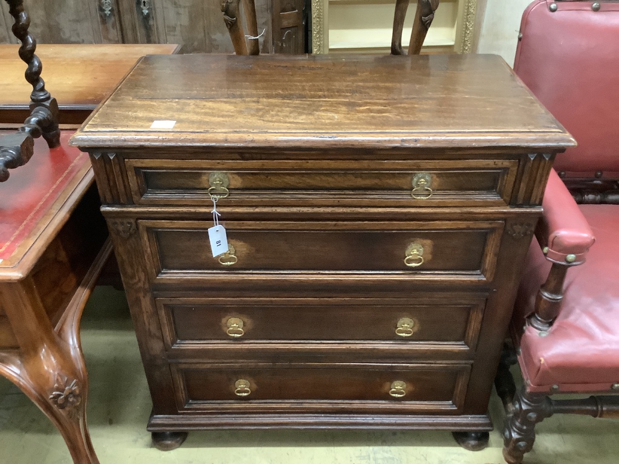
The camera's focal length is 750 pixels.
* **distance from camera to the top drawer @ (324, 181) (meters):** 1.318
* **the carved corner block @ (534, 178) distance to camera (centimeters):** 129.5
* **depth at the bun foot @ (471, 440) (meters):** 1.659
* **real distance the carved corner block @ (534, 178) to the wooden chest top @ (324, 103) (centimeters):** 39.6
